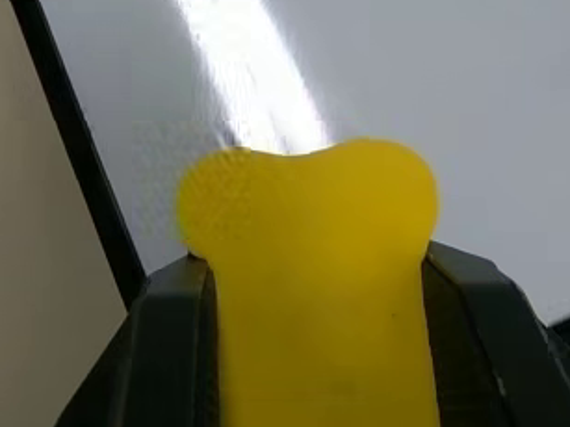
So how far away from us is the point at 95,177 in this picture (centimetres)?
Approximately 12.3 cm
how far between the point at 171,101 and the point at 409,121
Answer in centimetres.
Approximately 4.0 cm
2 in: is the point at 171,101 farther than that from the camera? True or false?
True
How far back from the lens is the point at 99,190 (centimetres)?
Approximately 12.3 cm
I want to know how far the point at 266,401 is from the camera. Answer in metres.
Approximately 0.087 m
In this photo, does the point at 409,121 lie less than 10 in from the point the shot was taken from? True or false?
True
